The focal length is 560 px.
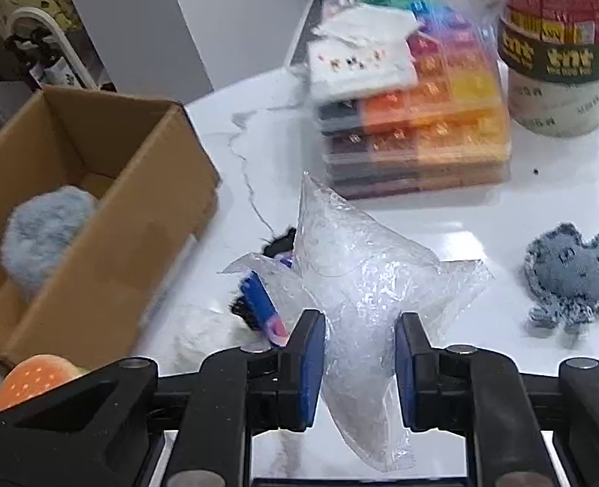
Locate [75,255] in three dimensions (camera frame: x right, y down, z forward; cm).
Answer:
(-12.7, 0.9, 30.0)

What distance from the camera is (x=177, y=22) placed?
3.483 ft

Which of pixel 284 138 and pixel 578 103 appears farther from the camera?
pixel 284 138

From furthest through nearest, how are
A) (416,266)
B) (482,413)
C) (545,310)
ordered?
(545,310)
(416,266)
(482,413)

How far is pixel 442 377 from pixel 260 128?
408 mm

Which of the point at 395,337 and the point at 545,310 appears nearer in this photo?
the point at 395,337

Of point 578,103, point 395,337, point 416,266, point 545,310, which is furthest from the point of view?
point 578,103

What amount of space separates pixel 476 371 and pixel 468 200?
30.7 centimetres

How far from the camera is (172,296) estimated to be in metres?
0.389

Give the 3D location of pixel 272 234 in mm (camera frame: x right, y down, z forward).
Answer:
(-19, -6, 404)

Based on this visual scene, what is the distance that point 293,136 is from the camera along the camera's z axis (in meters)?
0.465

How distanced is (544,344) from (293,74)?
13.73 inches

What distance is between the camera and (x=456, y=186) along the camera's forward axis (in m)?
0.386

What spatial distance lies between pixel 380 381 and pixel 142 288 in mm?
243

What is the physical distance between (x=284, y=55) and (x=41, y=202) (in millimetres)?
1383

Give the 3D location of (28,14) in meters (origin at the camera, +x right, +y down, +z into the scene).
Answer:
(-0.614, -0.485, 1.063)

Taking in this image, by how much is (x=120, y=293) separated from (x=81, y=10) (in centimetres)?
96.9

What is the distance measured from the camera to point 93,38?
112.4 centimetres

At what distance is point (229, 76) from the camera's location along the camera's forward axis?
1.276m

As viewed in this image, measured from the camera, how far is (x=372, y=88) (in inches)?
14.60

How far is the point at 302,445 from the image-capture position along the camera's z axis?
303 millimetres

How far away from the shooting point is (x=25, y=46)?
1.114 meters

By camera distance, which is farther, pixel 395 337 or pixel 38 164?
pixel 38 164
